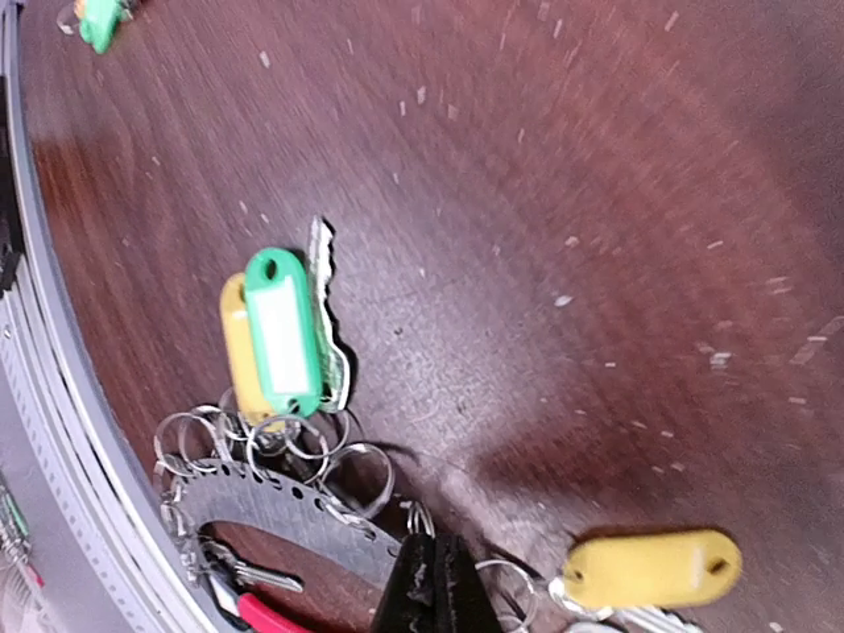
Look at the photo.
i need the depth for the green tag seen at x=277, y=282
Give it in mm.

117 mm

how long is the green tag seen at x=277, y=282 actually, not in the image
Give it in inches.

1.8 in

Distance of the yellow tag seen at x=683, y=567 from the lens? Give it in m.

0.090 m

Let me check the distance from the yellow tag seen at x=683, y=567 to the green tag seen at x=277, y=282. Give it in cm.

13.3 cm

